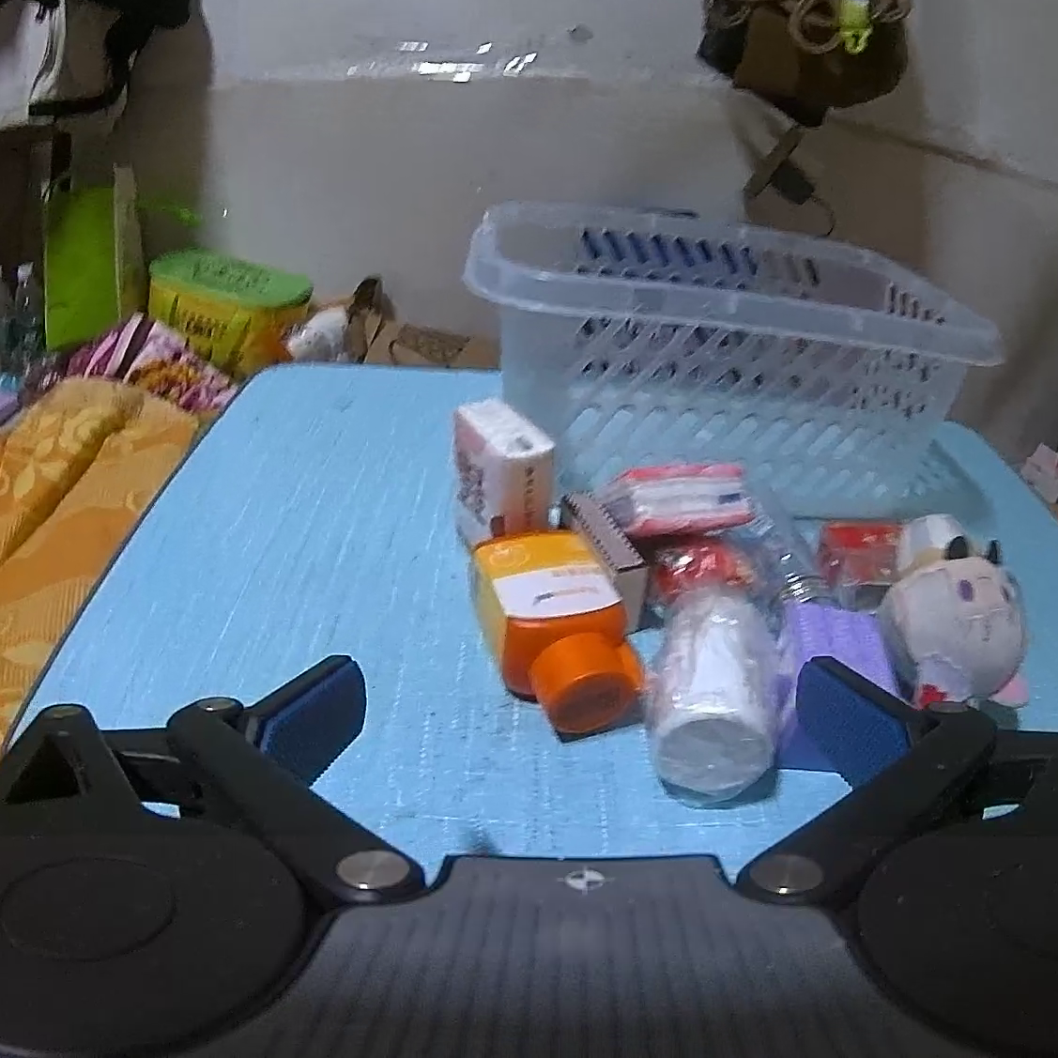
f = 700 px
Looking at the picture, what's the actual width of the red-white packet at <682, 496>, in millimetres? 30mm
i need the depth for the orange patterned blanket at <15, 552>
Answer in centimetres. 59.1cm
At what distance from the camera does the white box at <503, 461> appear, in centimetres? 27.8cm
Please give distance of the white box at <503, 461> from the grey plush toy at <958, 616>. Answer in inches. 7.7in
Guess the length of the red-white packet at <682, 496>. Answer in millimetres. 63mm
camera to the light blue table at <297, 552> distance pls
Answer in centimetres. 32.1cm
